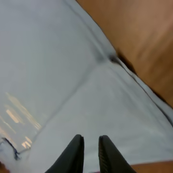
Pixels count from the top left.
Determine whether the spot at [43, 22] is located at a distance greater than 100 millimeters from the camera. Answer: Yes
From the camera's point of view, is the shirt at pixel [34, 62] more than 540 millimeters away? Answer: No
How far away does the spot at [52, 113] sit from the point where this was shot? Give it in mm. Answer: 292
Depth comparison between the spot at [17, 43] and the spot at [79, 149]: which is farther? Answer: spot at [17, 43]
From the camera, how far is the spot at [46, 86]? Give it in mm. Answer: 266
What's the z-distance of the spot at [118, 42] from the camera? Give it in mm. Answer: 167
How much distance lies between the spot at [52, 113] and the shirt at pixel [34, 62], point to point? Give it in mm. Answer: 99
